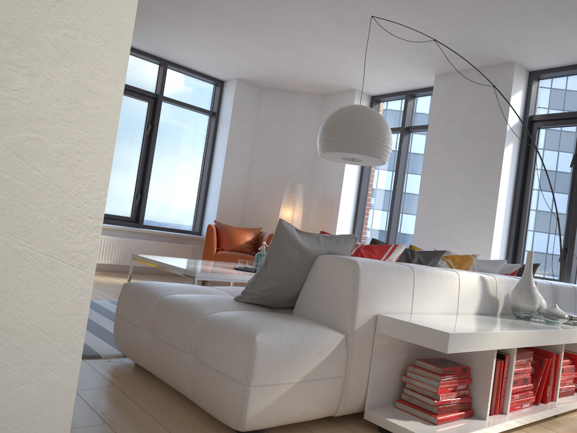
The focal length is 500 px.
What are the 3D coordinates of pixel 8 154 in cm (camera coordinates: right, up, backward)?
(-16, 4, -28)

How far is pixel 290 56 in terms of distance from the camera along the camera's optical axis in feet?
20.4

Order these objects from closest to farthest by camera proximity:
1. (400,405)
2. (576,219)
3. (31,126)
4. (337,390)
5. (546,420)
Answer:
(31,126) → (337,390) → (400,405) → (546,420) → (576,219)

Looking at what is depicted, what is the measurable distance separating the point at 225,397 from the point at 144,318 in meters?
0.77

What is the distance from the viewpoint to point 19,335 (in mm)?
294

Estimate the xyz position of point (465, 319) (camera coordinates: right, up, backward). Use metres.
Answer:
(0.87, -0.51, -2.45)

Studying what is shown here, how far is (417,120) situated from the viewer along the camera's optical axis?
6.83 meters

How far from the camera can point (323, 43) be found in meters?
5.65

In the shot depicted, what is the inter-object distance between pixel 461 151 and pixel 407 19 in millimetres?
1714

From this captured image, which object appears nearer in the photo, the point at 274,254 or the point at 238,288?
the point at 274,254

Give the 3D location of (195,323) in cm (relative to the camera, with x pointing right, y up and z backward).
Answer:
(-40, -45, -212)

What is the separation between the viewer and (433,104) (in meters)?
6.12

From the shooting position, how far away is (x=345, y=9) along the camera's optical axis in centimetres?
477

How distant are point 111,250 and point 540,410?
17.3 ft

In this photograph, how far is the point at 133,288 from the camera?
8.64 feet

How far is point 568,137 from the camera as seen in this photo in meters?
5.33

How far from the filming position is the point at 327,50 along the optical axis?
19.2ft

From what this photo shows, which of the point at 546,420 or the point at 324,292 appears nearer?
the point at 324,292

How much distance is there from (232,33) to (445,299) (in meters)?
4.32

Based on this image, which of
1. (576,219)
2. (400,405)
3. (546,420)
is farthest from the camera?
(576,219)

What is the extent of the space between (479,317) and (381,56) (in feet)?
12.9

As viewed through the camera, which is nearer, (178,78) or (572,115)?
(572,115)

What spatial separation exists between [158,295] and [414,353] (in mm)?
1273
